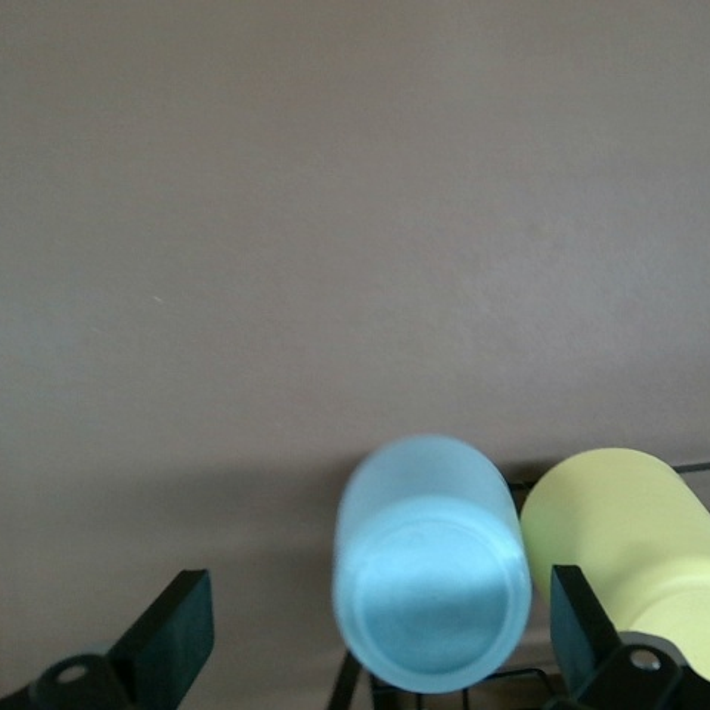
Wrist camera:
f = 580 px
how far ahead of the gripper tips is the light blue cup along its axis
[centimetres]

0.9 cm.

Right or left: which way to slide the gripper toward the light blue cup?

Right.

